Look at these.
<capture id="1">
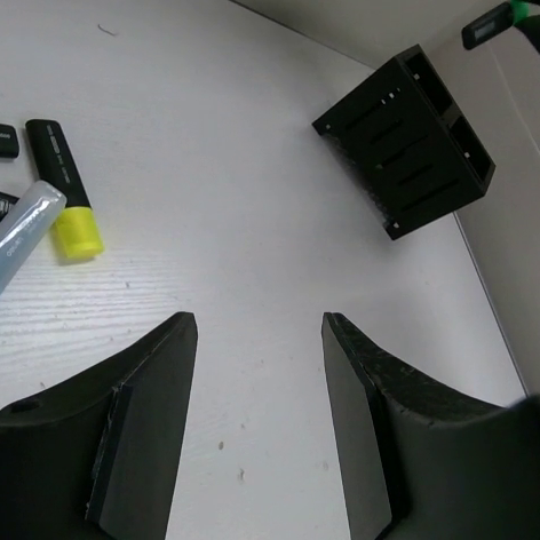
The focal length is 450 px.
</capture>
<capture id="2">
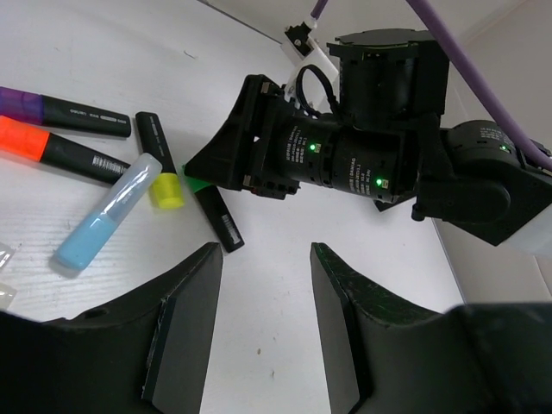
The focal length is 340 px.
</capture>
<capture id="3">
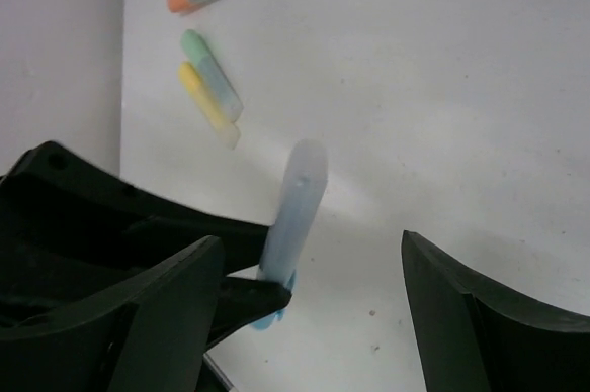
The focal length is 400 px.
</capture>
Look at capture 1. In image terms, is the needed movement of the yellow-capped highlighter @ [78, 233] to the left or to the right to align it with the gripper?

right

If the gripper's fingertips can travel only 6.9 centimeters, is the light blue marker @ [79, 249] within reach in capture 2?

no

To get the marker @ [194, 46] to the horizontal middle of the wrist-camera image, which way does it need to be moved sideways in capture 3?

right

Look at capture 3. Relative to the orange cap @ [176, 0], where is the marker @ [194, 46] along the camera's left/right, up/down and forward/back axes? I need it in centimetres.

right: 2.3, down: 5.3, back: 1.1

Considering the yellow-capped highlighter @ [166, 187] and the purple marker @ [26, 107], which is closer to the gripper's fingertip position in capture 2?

yellow-capped highlighter

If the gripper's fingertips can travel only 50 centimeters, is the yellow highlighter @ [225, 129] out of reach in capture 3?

no

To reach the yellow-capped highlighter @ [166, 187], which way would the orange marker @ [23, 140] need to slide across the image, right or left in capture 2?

right

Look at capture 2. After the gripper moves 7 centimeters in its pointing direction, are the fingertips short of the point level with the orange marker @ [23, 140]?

yes

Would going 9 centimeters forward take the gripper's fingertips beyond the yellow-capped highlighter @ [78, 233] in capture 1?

no

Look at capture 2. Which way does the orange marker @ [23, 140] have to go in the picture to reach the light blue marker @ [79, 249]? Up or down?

down

